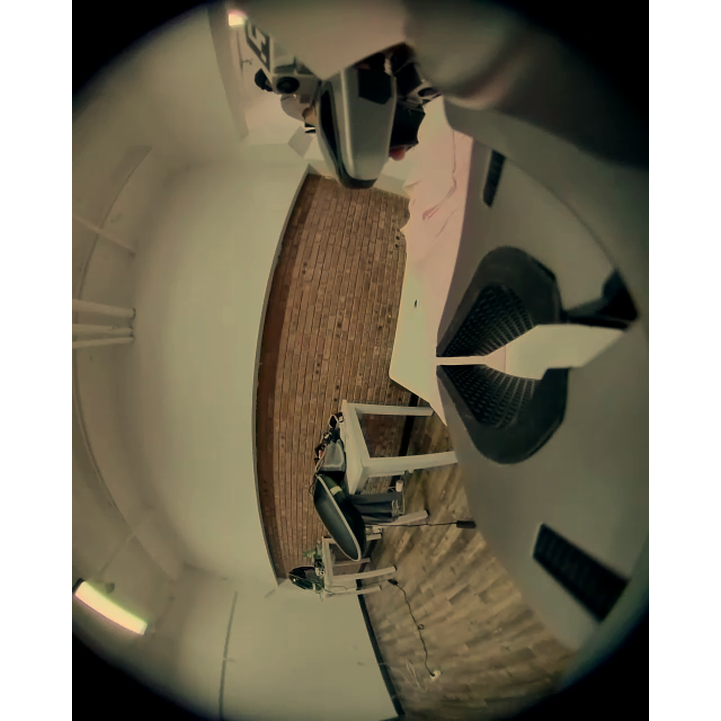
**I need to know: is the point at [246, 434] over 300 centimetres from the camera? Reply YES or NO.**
NO

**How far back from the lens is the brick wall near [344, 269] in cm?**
about 130 centimetres

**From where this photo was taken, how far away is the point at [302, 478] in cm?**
about 134 centimetres

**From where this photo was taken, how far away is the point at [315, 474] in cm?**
about 74 centimetres

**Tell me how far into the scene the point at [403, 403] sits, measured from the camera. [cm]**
about 148 centimetres

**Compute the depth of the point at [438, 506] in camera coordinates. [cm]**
about 94 centimetres

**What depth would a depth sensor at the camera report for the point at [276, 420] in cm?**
about 127 centimetres

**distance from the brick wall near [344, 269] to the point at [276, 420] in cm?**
about 135 centimetres

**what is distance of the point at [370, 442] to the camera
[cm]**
about 145 centimetres

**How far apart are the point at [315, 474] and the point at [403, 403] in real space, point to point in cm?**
about 99 centimetres

